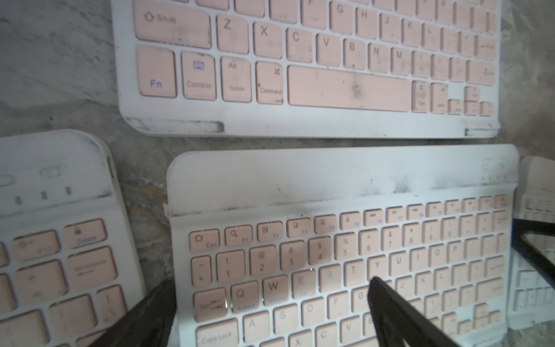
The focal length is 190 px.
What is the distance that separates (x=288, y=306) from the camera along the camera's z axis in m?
0.112

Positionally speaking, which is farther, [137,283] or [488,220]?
[488,220]

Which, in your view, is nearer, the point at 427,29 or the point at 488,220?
the point at 427,29

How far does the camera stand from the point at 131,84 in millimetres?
80

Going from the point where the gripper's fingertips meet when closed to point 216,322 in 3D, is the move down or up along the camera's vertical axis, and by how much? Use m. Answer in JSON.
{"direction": "down", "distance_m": 0.020}

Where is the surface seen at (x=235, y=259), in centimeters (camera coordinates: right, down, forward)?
(-1.9, 4.1, 10.3)

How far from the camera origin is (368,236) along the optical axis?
0.411ft

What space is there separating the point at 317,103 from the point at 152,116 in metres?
0.079

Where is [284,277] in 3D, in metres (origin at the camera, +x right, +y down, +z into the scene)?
(0.007, 0.054, 0.111)

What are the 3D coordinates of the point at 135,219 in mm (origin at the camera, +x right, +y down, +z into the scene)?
(-64, 19, 90)

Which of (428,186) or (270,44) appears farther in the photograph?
(428,186)

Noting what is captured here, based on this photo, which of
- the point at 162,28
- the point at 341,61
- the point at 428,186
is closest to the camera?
the point at 162,28

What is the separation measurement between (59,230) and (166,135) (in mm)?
57

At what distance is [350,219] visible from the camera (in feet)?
0.398

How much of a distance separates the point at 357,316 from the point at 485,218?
0.128 m

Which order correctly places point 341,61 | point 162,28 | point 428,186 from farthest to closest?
point 428,186 > point 341,61 > point 162,28

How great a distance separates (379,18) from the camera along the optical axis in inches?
4.43

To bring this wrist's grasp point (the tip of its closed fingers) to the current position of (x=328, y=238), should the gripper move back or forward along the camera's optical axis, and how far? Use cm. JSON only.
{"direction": "forward", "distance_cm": 2.3}

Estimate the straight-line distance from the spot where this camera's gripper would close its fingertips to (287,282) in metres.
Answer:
0.020

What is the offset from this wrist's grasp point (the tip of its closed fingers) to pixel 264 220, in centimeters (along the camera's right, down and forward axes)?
(-0.5, -2.8, 1.1)

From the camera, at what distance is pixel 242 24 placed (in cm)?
9.1

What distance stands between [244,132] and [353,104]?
0.212ft

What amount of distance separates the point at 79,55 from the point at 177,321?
0.120 m

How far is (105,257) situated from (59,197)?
3.0cm

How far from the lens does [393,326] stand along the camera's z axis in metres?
0.077

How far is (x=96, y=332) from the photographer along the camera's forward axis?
0.279 ft

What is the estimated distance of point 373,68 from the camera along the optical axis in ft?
0.370
